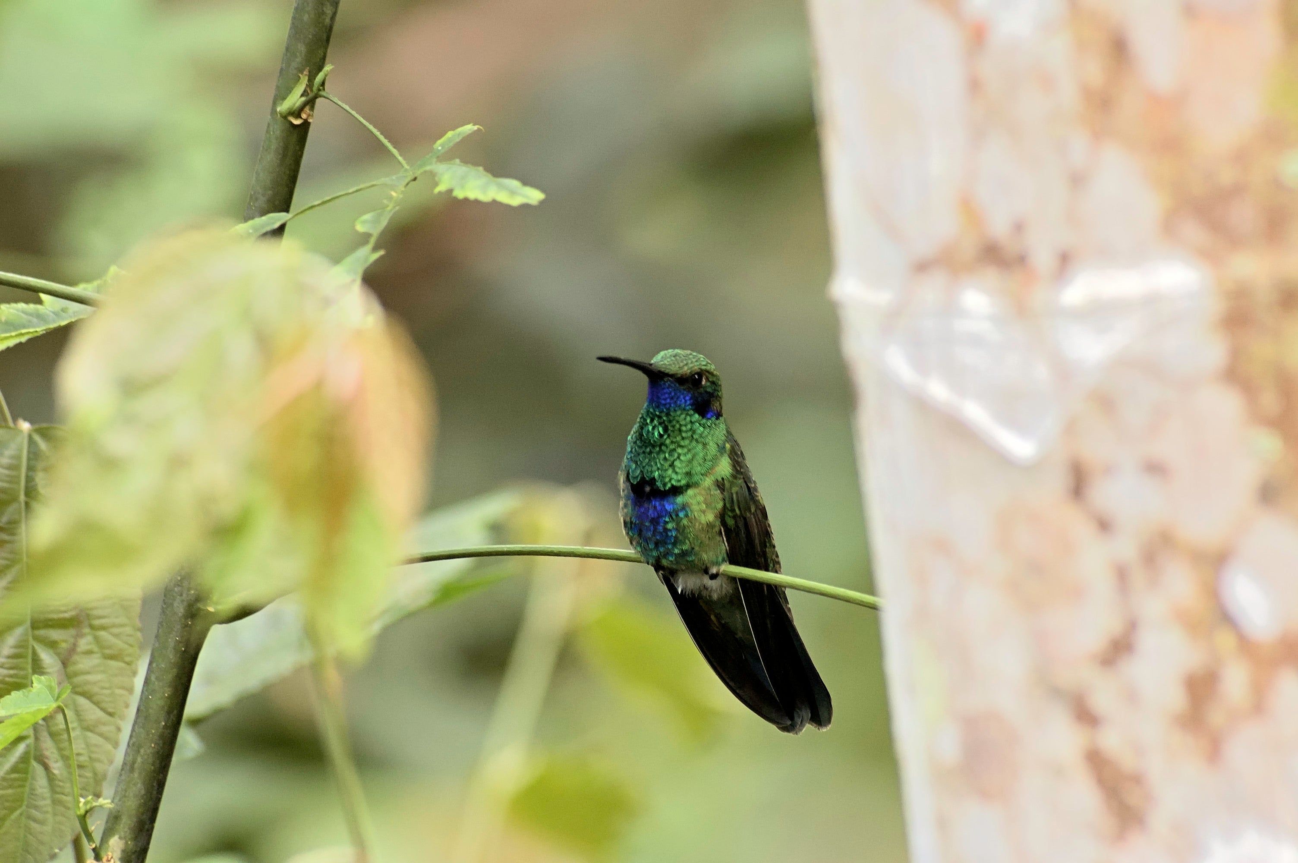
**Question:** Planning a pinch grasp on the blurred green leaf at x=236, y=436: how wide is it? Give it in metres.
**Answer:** Probably around 0.075 m.

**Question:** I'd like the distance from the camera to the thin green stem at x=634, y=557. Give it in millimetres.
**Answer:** That's 524 mm.

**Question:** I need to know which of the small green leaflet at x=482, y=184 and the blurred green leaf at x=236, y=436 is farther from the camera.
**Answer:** The small green leaflet, it's more distant.

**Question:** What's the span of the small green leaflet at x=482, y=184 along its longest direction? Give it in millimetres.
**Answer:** Maybe 29 mm.

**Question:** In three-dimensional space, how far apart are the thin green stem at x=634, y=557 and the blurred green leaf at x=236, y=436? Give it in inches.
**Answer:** Straight line: 7.4 in.

